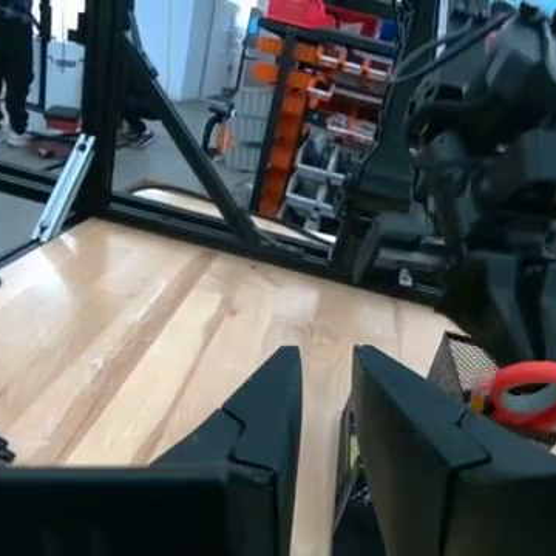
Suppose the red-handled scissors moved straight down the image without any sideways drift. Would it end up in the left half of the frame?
No
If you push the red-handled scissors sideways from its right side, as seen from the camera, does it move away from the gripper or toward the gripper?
Toward the gripper
